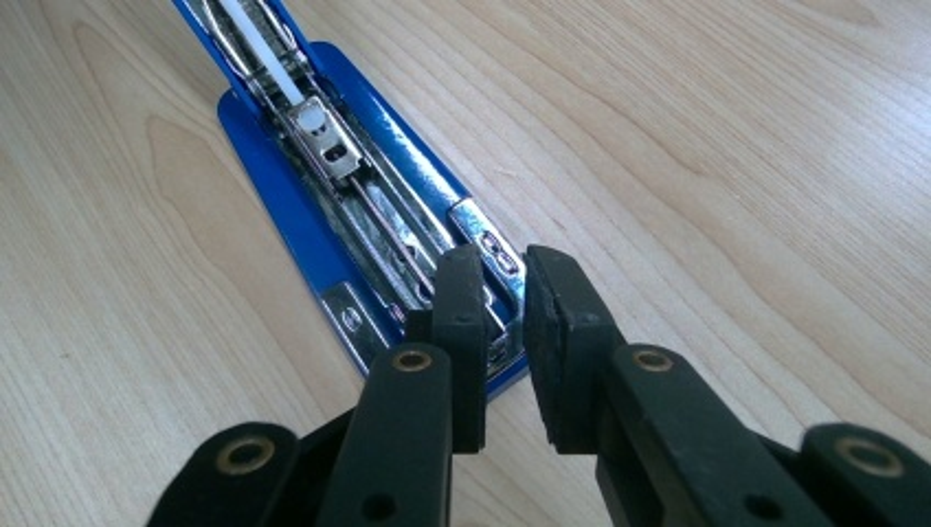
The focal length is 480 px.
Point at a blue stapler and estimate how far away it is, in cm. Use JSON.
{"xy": [374, 209], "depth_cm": 14.8}
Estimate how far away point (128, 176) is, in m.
0.17
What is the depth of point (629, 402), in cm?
6.4
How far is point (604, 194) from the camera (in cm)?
15.7
